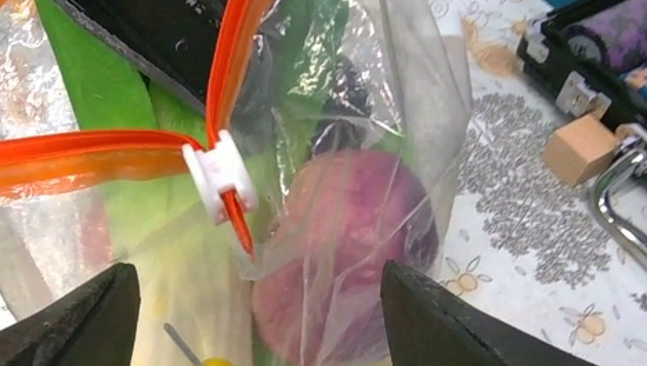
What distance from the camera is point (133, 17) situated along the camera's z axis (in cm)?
15.4

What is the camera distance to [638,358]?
0.290 meters

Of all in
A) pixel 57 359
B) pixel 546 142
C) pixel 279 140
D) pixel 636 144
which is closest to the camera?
pixel 57 359

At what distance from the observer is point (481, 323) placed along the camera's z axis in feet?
0.343

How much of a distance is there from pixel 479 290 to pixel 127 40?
219 millimetres

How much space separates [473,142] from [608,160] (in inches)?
2.79

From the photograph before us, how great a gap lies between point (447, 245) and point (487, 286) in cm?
2.9

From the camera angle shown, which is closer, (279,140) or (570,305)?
(279,140)

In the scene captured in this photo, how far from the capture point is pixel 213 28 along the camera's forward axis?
0.159 meters

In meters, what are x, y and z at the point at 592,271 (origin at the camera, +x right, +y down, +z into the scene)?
(0.135, 0.045, 0.315)

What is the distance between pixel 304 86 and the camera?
0.501ft

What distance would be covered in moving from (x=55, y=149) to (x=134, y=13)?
0.171 feet

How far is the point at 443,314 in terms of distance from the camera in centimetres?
10.7

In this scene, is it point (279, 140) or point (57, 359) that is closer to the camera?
point (57, 359)

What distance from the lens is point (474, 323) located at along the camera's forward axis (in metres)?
0.104

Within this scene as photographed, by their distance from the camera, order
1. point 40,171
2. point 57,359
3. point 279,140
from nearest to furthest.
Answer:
point 57,359 < point 40,171 < point 279,140

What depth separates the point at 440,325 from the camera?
0.340ft

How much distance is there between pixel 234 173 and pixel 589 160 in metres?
0.260

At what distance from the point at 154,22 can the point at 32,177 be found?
56 mm

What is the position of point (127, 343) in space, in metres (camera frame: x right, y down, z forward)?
(-0.046, 0.037, 0.135)

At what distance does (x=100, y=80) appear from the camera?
16.9 cm

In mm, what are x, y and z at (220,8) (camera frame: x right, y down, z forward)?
(-27, -46, 157)

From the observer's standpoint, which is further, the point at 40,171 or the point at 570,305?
the point at 570,305
